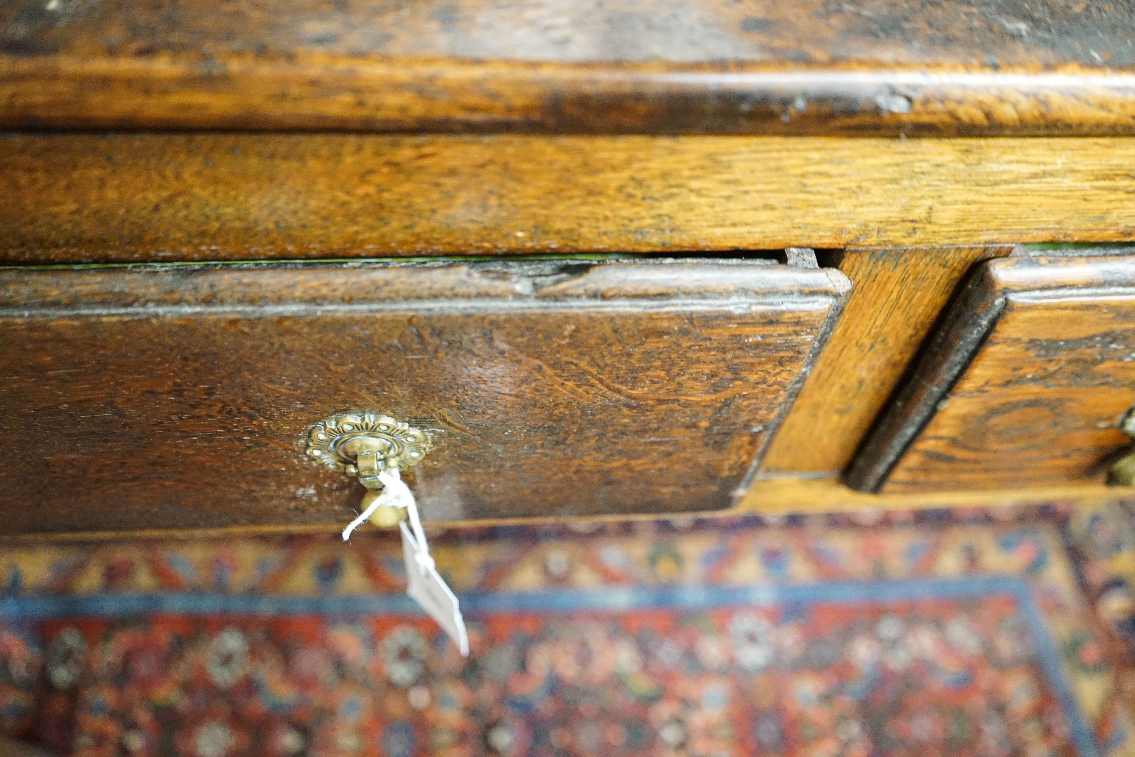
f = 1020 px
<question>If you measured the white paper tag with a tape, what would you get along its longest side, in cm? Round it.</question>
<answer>It's about 5 cm long.</answer>
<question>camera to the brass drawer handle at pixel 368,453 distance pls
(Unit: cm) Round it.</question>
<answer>30 cm from the camera.</answer>
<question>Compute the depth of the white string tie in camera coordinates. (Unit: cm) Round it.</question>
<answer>The white string tie sits about 32 cm away.</answer>
